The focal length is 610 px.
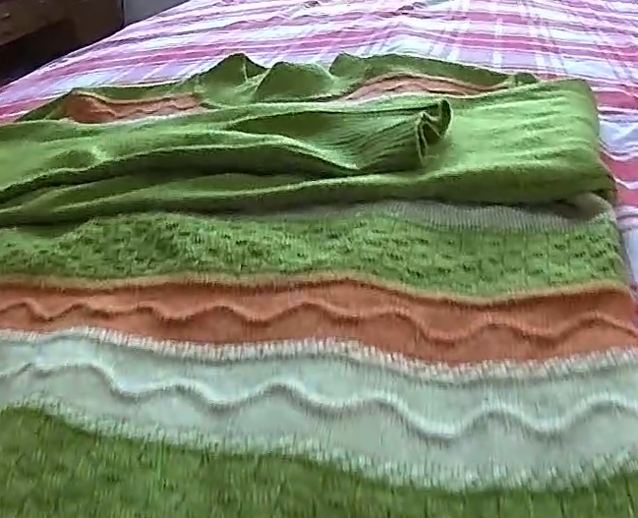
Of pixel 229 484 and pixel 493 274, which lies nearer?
pixel 229 484

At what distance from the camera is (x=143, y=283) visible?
0.727ft

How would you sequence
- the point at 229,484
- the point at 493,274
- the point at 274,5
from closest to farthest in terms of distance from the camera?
the point at 229,484 < the point at 493,274 < the point at 274,5

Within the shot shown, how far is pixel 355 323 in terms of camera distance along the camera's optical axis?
18.3 cm

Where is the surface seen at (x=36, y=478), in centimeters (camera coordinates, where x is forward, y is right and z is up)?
(14.7, -7.9, -5.7)

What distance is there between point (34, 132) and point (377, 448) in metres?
0.391

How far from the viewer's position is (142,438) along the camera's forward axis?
155 mm

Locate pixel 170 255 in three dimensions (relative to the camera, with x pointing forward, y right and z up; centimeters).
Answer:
(23.3, -5.7, 0.3)

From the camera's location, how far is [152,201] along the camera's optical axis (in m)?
0.267

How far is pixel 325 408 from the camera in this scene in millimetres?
155

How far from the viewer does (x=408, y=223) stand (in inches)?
9.22

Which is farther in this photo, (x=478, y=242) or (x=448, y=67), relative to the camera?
(x=448, y=67)

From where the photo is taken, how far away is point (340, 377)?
16.4 cm

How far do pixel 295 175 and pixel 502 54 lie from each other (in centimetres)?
32.8

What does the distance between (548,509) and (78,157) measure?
0.993ft

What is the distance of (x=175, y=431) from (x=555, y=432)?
101 mm

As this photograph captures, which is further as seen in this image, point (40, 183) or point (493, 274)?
point (40, 183)

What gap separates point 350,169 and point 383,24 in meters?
0.451

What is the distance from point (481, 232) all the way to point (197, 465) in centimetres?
14.0

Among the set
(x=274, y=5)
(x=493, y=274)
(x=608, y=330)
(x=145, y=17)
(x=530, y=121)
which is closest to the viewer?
(x=608, y=330)

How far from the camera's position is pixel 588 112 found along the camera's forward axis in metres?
0.314

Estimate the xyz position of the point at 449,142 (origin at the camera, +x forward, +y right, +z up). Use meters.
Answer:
(0.298, 0.065, 0.061)

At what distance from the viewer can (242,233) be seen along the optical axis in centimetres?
23.7
